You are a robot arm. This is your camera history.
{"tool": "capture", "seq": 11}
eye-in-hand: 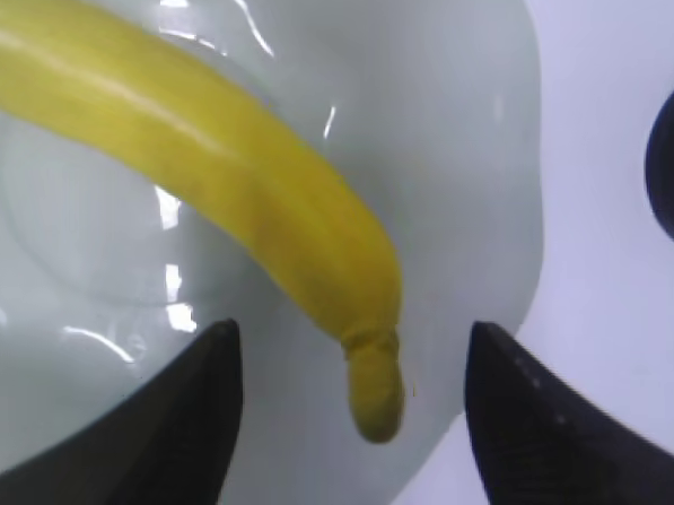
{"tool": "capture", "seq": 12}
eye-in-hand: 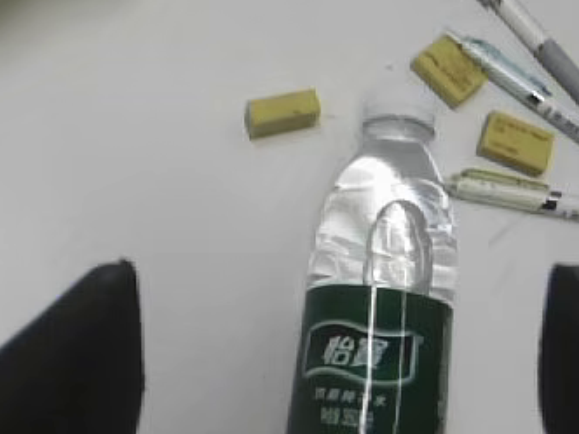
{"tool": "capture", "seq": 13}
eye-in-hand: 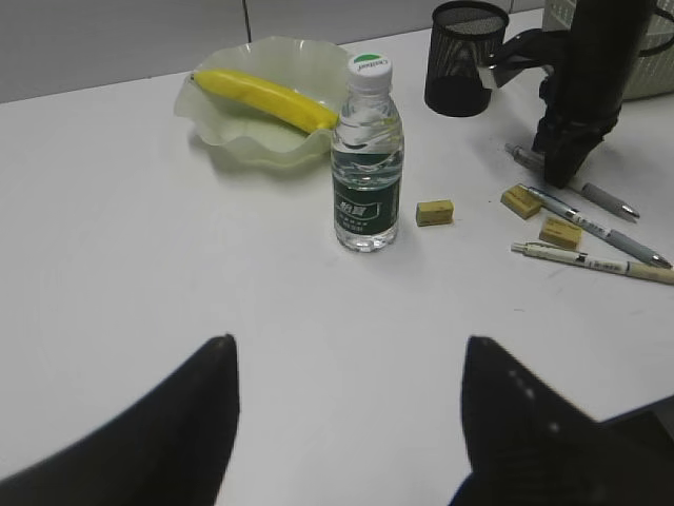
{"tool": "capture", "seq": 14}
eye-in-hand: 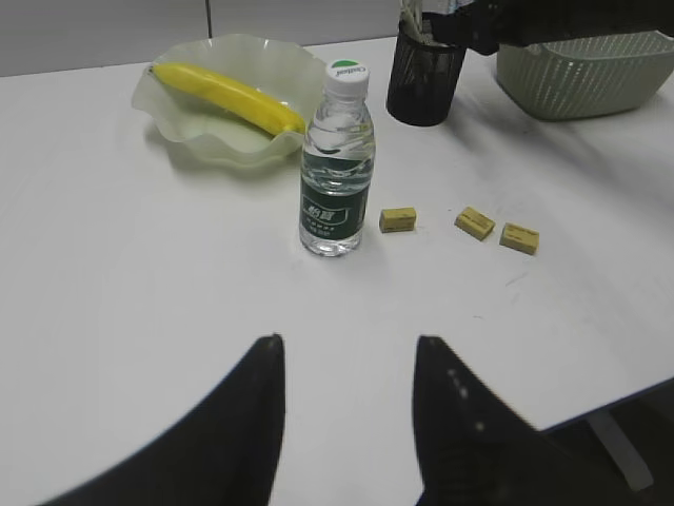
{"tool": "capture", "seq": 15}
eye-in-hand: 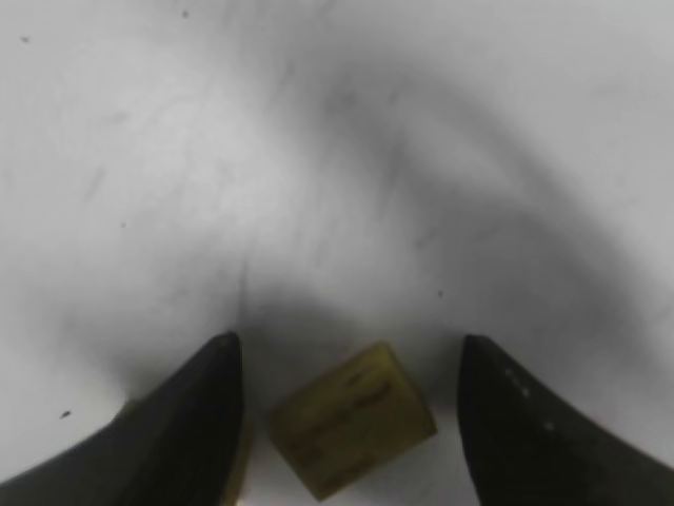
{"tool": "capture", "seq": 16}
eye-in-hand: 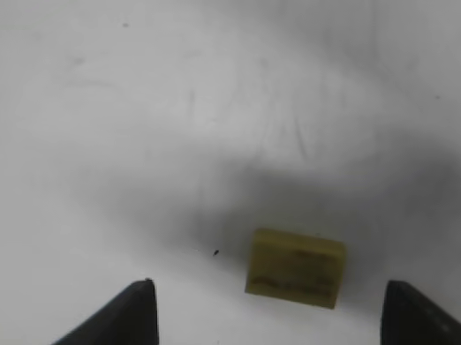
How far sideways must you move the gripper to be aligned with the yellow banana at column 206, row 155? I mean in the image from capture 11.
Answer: Left: 38 millimeters.
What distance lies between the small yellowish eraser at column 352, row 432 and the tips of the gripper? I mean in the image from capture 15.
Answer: 10 millimeters.
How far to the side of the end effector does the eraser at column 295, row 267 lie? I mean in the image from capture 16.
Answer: Right: 10 millimeters.
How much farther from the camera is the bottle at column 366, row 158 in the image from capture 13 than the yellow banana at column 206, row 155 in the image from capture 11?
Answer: 246 millimeters.
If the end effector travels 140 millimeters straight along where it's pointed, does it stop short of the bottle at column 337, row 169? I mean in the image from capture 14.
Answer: Yes.
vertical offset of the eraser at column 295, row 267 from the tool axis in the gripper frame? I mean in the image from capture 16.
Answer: Up: 2 millimeters.
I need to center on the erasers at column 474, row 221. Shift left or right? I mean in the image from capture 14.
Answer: Right.
